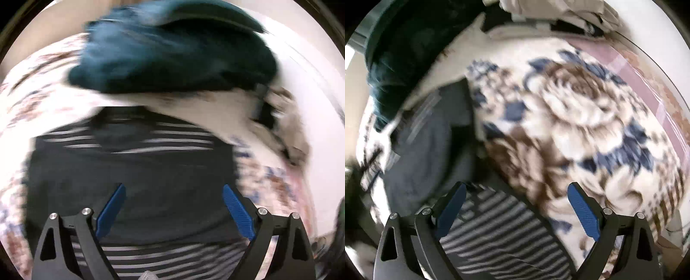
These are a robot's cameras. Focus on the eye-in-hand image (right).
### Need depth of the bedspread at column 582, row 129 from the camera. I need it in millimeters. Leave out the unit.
226

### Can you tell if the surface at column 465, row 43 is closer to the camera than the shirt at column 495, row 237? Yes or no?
No

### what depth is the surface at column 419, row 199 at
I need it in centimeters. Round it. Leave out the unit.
27

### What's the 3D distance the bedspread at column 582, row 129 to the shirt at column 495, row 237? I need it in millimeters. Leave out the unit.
270

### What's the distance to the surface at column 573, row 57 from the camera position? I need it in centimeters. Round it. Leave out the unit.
24

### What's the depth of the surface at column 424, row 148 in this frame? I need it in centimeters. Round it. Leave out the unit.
28

